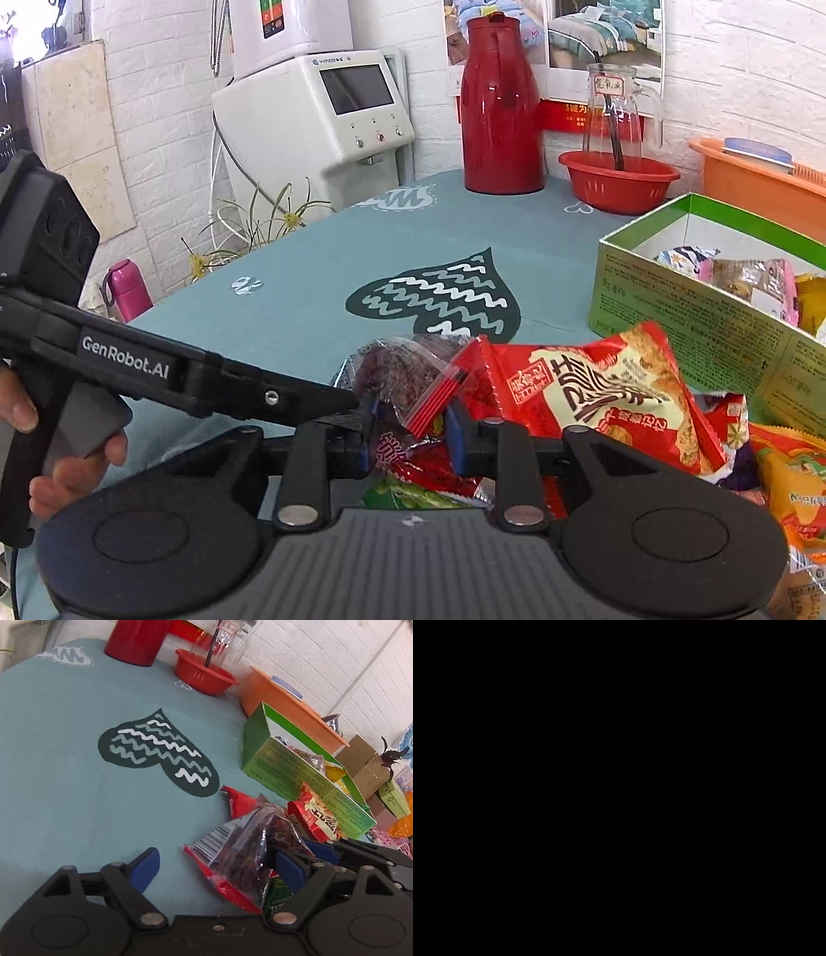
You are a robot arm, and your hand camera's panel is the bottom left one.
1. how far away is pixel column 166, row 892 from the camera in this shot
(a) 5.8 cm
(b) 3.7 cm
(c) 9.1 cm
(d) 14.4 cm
d
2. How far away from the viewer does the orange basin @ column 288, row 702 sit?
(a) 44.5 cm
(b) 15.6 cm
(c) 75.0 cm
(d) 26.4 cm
a
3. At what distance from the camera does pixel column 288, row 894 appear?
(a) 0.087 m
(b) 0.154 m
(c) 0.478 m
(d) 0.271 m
b
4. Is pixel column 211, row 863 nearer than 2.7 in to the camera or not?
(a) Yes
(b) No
b
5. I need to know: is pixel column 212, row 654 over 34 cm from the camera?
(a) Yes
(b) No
a
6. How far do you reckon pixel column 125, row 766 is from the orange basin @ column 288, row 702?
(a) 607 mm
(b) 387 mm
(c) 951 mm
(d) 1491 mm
b
